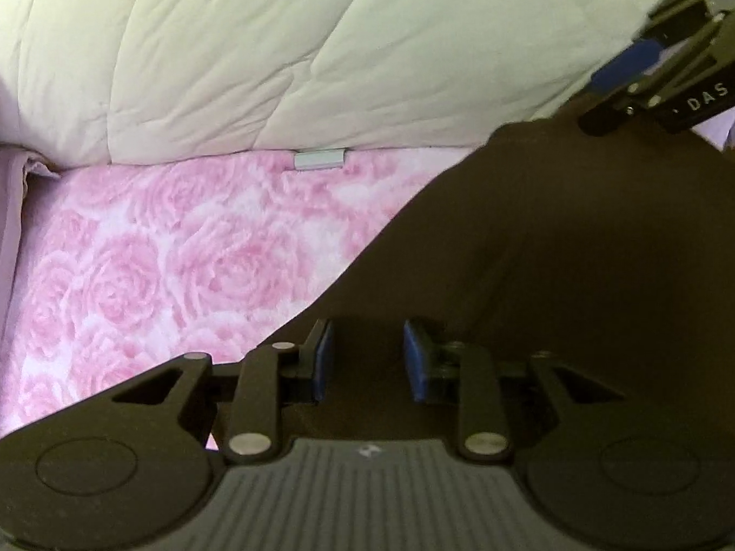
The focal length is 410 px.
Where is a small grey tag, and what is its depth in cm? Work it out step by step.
Pixel: (320, 158)
Edge pixels: (293, 162), (345, 157)
Span in pixels = √((345 - 293)² + (162 - 157)²) = 52 px
Actual span ≈ 4.8 cm
Depth = focal length · actual span / span in pixels = 410 · 4.8 / 52 = 37.8 cm
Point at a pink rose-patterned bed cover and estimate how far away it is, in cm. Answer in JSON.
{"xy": [160, 264], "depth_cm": 35.4}
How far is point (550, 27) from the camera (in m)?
0.207
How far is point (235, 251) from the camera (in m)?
0.346
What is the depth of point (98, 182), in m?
0.407
